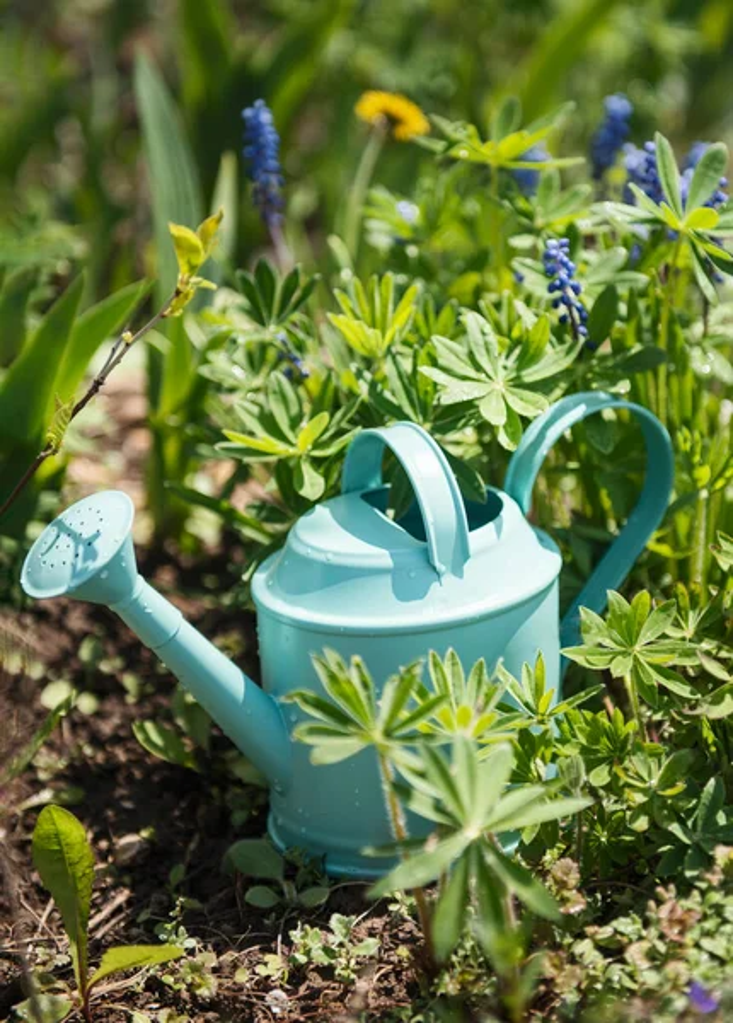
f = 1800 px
Input: Would you say the green leaf at pixel (166, 166) or the plant stem at pixel (403, 838) is farther from the camera?
Output: The farther one is the green leaf.
Input: Along the viewing direction, how far away is the watering can back handle at pixel (641, 510)?
Output: 87.7 cm.
Input: Could you estimate how far the watering can spout is from the camera?
Output: The depth is 79.1 cm.
Input: At what distance from the camera does the turquoise watering can appear?
Output: The depth is 78.7 cm.
Input: Say the depth of the point at (517, 573).
Output: Estimated at 80.5 cm.
Input: What's the camera's distance to the point at (307, 461)?
Output: The point at (307, 461) sits about 86.6 cm away.
Input: What is the Euclidean distance between the green leaf at pixel (166, 166) and the watering can spout at pixel (154, 621)?
Output: Looks like 43.7 cm.
Input: Which is nearer to the camera, would you say: the point at (106, 815) or the point at (696, 848)?
Output: The point at (696, 848) is closer.
